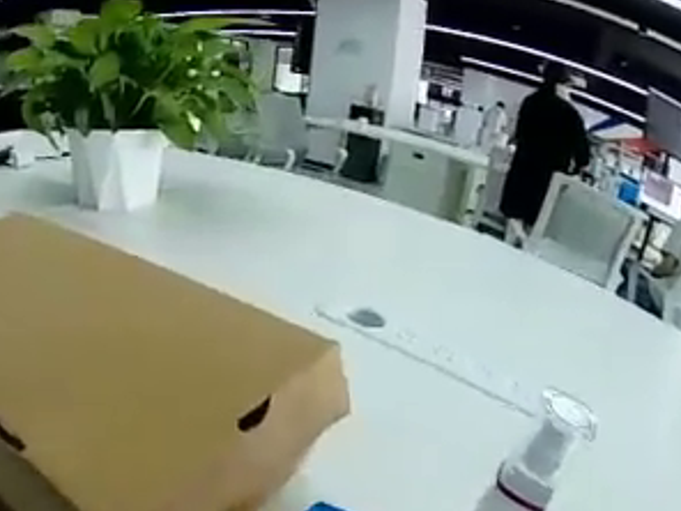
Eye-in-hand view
How far into the scene is the point at (x=265, y=146), counting from the camera? No need to be exact. Use a full sentence.
Answer: The z-distance from the camera to the point at (x=265, y=146) is 3239 mm.
What's the distance from my viewpoint to the point at (x=346, y=5)? No need to be exact. Use a full sentence.
Answer: The camera is separated from the point at (x=346, y=5) by 5300 mm.
Which is the more faraway one, the point at (x=205, y=265) or the point at (x=150, y=337)? Use a full sentence.
Answer: Ranking the point at (x=205, y=265) and the point at (x=150, y=337) by depth, the farther comes out as the point at (x=205, y=265).
What is the true 3D distance from the point at (x=171, y=450) to the point at (x=265, y=146)? No need to be exact. Use a full sentence.
Answer: The point at (x=171, y=450) and the point at (x=265, y=146) are 3218 mm apart.
What is the depth value of the point at (x=171, y=450)? No need to be exact. Tell me briefly.
Answer: The point at (x=171, y=450) is at a depth of 154 mm.
Which is farther out, the point at (x=461, y=367) or the point at (x=222, y=275)? Use a full sentence.
Answer: Between the point at (x=461, y=367) and the point at (x=222, y=275), the object deeper in the scene is the point at (x=222, y=275).
